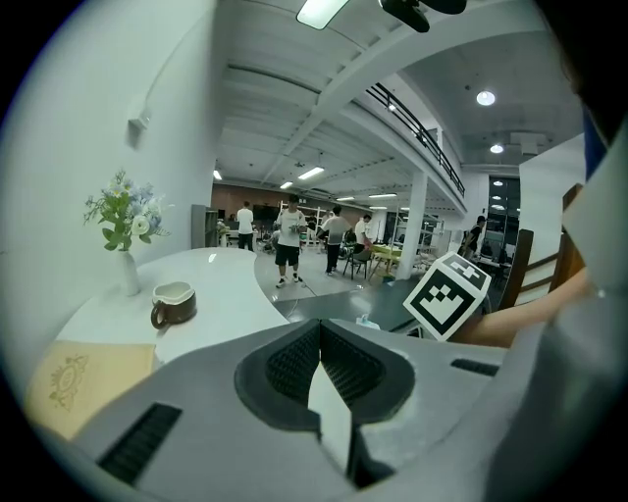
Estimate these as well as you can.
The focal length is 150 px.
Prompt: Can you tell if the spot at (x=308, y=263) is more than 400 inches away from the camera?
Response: No

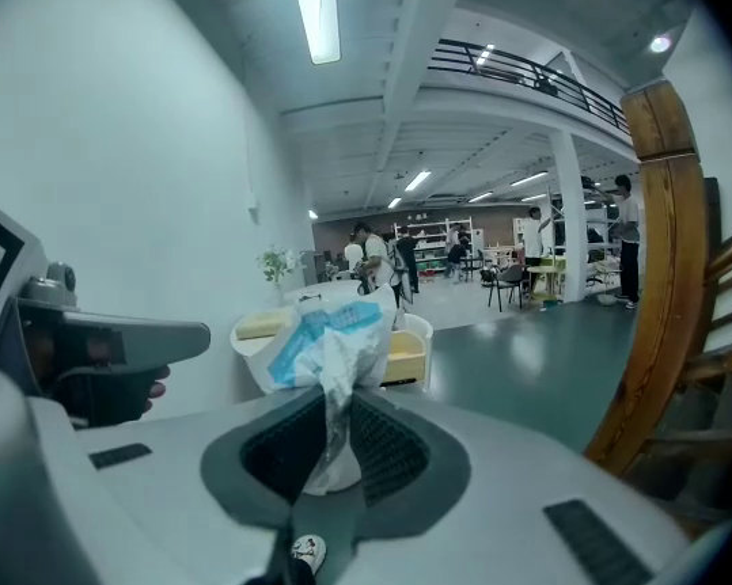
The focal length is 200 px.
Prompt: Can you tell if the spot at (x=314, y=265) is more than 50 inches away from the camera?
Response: Yes

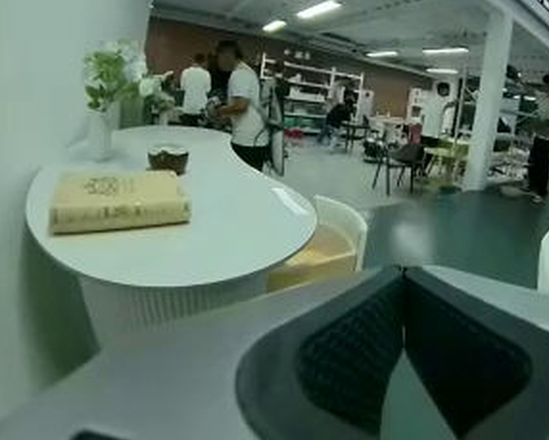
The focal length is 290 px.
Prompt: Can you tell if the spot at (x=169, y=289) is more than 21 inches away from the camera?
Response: No

